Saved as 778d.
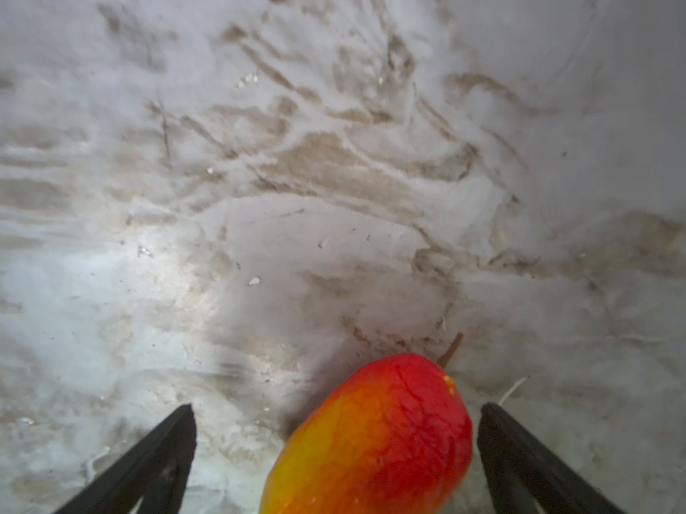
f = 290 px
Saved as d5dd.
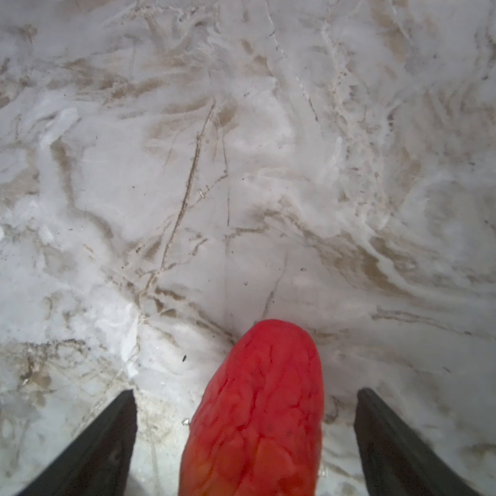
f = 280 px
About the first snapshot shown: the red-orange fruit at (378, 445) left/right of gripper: right
